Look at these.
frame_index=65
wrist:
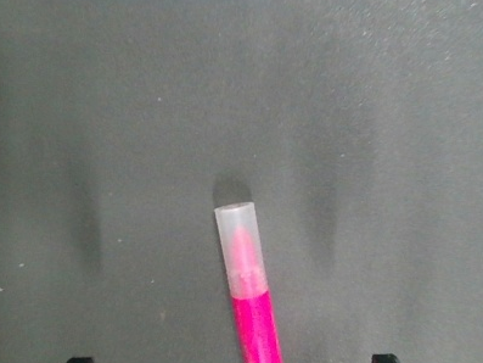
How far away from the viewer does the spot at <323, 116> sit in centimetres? 18.2
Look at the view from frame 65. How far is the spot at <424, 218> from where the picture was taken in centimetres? 18.3
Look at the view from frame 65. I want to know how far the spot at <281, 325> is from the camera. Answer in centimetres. 19.1
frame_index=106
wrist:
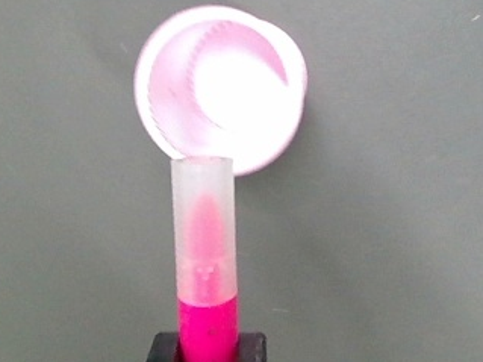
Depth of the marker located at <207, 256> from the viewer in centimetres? 14.4
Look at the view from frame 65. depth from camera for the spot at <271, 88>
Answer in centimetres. 18.3
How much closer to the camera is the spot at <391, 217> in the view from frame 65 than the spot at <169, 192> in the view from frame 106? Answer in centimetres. 25.5
